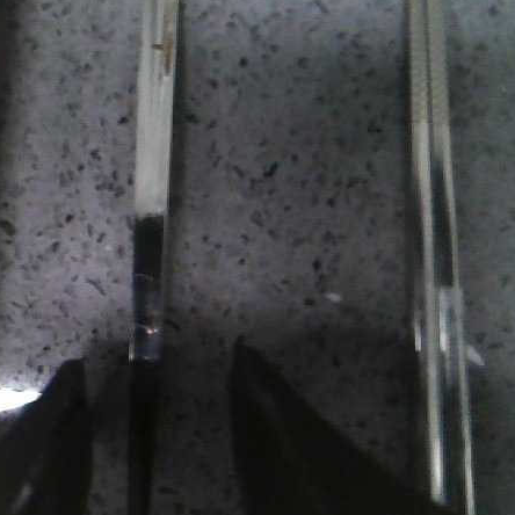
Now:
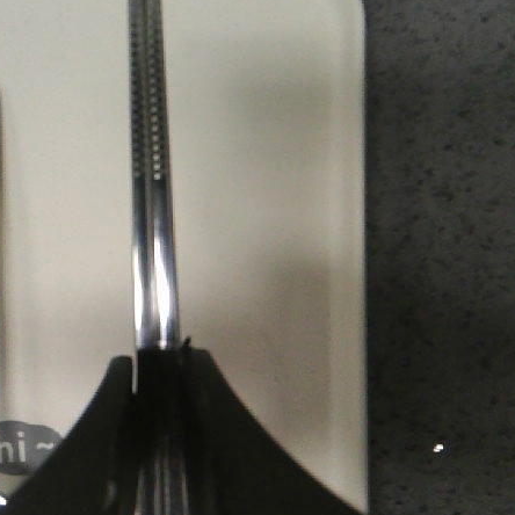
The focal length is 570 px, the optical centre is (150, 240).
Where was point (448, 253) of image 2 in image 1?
[103, 272]
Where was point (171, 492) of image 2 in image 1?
moved
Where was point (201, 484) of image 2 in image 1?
on the gripper
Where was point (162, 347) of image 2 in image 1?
moved
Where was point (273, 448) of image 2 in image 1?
on the gripper
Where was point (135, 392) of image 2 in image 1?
on the gripper
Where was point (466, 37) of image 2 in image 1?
out of view
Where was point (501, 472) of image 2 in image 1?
out of view
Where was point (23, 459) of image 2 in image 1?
out of view
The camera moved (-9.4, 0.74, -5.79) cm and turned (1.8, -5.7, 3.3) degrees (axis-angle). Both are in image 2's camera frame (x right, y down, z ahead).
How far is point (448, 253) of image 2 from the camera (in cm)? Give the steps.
Match in image 1: (103, 272)
Lens distortion: small
With the camera's turn undone = (103, 272) rotated by (-1.8, 5.7, -3.3) degrees = (162, 291)
Disparity in x = 162 - 448 = -286 px
Pixels from centre = 162 - 150 = 12 px
Depth = (focal length * move right - pixels from centre * move ahead) / disparity = (570 * (-9.4) - 12 * (-5.79)) / (-286) = (-5358 - (-69.48)) / (-286) = -5288.52 / (-286) = 18.5 cm
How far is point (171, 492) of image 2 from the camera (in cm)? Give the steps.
Match in image 1: it moved, so can't triangulate
Depth: about 9.7 cm
